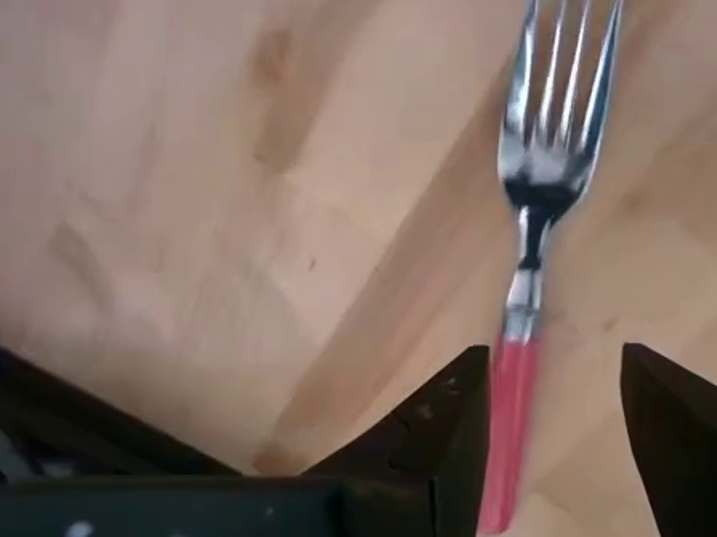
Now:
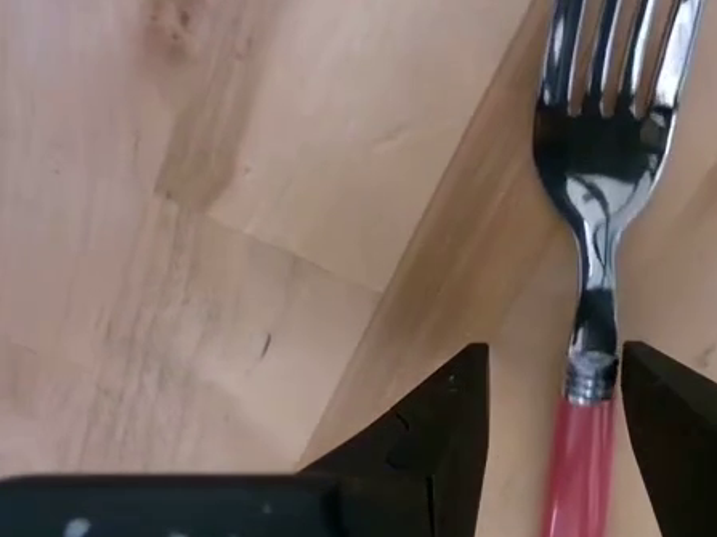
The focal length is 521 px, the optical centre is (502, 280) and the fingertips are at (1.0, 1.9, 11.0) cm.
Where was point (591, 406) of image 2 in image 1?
[520, 343]
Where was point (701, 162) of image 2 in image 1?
[617, 187]
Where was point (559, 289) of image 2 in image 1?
[506, 257]
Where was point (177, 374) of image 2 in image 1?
[254, 276]
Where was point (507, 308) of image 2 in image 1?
[470, 266]
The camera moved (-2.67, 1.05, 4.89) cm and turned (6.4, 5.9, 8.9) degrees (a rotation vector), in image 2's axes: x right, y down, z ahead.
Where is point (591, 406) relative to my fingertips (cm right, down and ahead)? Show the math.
Same point in image 1: (520, 343)
Lens distortion: small
Without the rotation = (520, 343) rotated by (-6.4, -5.9, -8.9) degrees = (481, 404)
Disparity in x = 481 - 591 = -110 px
Pixels from centre = 481 - 502 = -21 px
Depth = (focal length × move right - pixels from centre × move ahead) / disparity = (521 × (-2.67) - (-21) × 4.89) / (-110) = (-1391.07 - (-102.69)) / (-110) = -1288.38 / (-110) = 11.7 cm
Right of the camera = (x - centre x) × depth / focal length = (591 - 502) × 11.7 / 521 = 2.0 cm
Down from the camera = (y - centre y) × depth / focal length = (406 - 280) × 11.7 / 521 = 2.8 cm
Offset = (right, down, depth) - fingertips = (2.0, 2.8, 11.7) - (1.0, 1.9, 11.0) = (1.0, 0.9, 0.7) cm
If I closed now, would that point be between the fingertips? maybe
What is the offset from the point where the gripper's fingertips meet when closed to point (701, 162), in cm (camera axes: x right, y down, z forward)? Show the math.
Same point in image 1: (617, 187)
Lens distortion: small
Without the rotation = (617, 187) rotated by (-6.4, -5.9, -8.9) degrees = (550, 235)
Disparity in x = 550 - 701 = -151 px
Pixels from centre = 550 - 502 = 48 px
Depth = (focal length × move right - pixels from centre × move ahead) / disparity = (521 × (-2.67) - 48 × 4.89) / (-151) = (-1391.07 - 234.72) / (-151) = -1625.79 / (-151) = 10.8 cm
Right of the camera = (x - centre x) × depth / focal length = (701 - 502) × 10.8 / 521 = 4.1 cm
Down from the camera = (y - centre y) × depth / focal length = (162 - 280) × 10.8 / 521 = -2.4 cm
Offset = (right, down, depth) - fingertips = (4.1, -2.4, 10.8) - (1.0, 1.9, 11.0) = (3.1, -4.3, -0.2) cm
If I closed now, would that point be between the fingertips? no
